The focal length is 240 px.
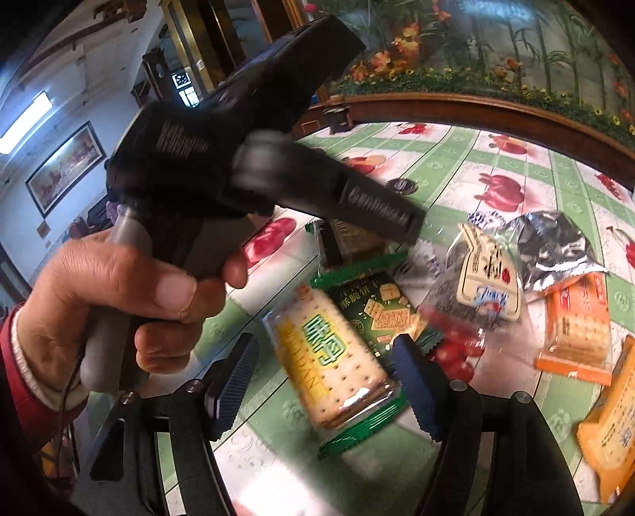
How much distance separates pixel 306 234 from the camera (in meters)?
0.247

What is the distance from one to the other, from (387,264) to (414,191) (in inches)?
5.64

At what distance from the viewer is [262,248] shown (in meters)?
0.252

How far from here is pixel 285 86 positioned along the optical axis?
0.068 m

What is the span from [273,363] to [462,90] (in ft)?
4.024

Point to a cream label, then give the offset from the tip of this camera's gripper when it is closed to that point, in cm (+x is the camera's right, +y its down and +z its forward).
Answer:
[486,278], offset (8.5, -3.4, -2.0)

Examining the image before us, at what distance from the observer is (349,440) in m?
0.102

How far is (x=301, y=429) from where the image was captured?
121mm

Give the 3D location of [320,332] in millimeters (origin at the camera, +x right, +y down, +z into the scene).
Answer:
(-2, 31, 127)

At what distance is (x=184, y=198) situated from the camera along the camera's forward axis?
6.2cm

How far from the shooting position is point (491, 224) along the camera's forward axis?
16.9 cm

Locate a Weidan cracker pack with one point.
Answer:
(329, 361)

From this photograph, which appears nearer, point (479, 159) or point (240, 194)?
point (240, 194)

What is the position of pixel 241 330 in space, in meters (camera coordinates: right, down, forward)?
(-0.066, 0.045, 0.185)

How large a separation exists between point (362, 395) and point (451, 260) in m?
0.098

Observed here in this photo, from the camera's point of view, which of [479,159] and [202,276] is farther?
[479,159]

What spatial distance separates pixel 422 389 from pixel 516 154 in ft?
1.328

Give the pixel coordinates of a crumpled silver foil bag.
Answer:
(551,242)

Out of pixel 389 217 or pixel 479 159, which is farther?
pixel 479 159

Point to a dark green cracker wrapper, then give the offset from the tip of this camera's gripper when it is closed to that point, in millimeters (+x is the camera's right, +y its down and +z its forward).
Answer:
[377, 301], offset (31, -20, 13)

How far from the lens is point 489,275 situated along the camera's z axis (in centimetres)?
11.0
